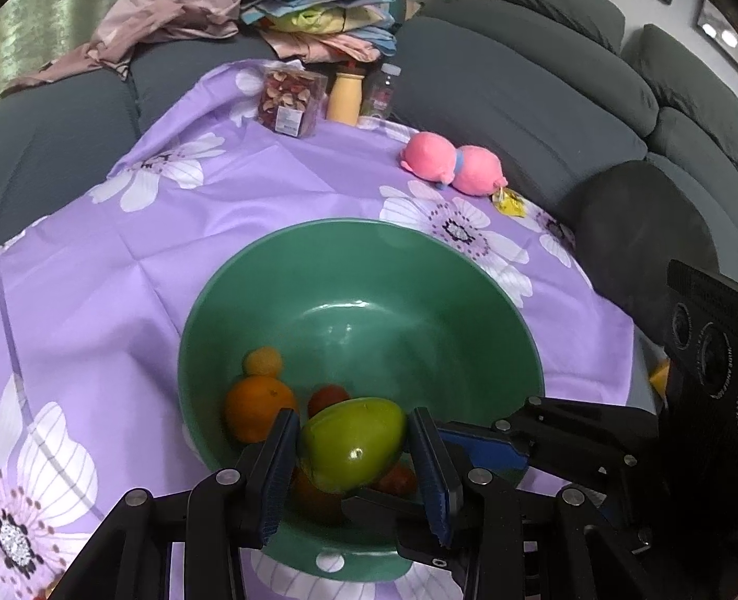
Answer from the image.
1. Work out how far the bottle at x=346, y=97 is from the camera's viewpoint.
Around 56.2 cm.
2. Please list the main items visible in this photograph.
The photograph shows a gripper holding a green fruit-like object, a large bowl containing round fruit-like items, a floral cloth, a pink plush toy, bottles, a clear package of snacks, folded fabrics and a grey sofa.
3. Based on this photo, what's the distance between the pink plush toy at x=450, y=163 and the bottle at x=346, y=97?
Around 27.3 cm.
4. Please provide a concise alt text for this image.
A black robotic gripper holds a shiny green fruit-like object above a bowl on a floral cloth.
5. Which has the larger depth value, the snack box at x=288, y=103 or the spot at pixel x=87, y=323?
The snack box at x=288, y=103.
6. Estimate the distance from the camera to the spot at pixel x=222, y=143.
Around 42.5 cm.
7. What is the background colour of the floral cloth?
Light purple
